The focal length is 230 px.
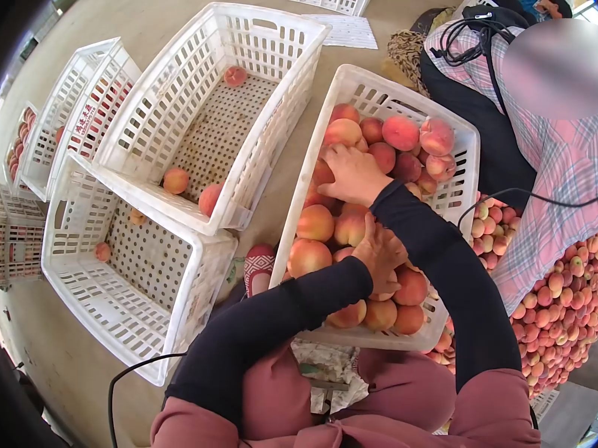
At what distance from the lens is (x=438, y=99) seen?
0.416 m

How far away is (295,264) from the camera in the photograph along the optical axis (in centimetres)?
37.6

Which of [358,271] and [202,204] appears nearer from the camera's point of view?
[358,271]

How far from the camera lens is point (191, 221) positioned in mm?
338

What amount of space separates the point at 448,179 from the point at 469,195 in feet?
0.279

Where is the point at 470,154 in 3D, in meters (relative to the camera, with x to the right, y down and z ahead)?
(0.373, -0.154, 0.381)

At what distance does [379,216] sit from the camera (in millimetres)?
289

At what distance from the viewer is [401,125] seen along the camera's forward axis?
41.0 cm

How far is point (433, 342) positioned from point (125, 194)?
658 millimetres

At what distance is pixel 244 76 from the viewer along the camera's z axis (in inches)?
24.35

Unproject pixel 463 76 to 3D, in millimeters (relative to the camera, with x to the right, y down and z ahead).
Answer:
(351, -330, 326)

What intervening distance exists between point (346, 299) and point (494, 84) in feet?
1.657

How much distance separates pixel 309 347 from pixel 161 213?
55.4 centimetres

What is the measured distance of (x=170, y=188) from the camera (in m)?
0.557

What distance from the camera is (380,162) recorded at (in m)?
0.465

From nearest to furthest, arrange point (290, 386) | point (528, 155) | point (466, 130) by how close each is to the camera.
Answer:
point (290, 386), point (528, 155), point (466, 130)

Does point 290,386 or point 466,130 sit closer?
point 290,386

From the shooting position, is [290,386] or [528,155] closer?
[290,386]

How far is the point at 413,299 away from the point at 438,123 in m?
0.359

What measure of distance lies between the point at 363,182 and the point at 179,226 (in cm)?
29.1

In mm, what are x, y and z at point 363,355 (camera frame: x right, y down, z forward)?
(173, 372, 551)

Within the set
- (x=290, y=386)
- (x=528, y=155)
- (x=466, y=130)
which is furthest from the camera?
(x=466, y=130)

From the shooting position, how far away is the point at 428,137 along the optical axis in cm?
38.0
